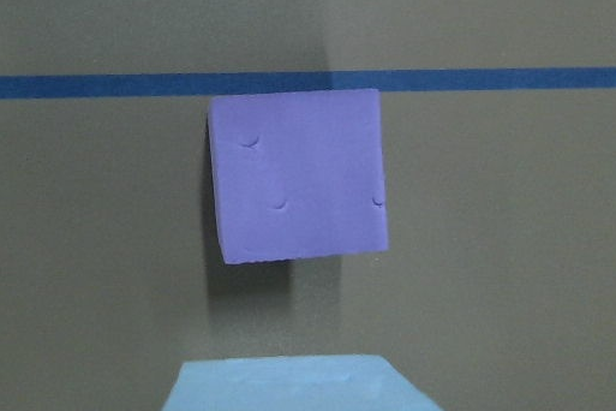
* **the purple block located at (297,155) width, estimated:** 62 millimetres
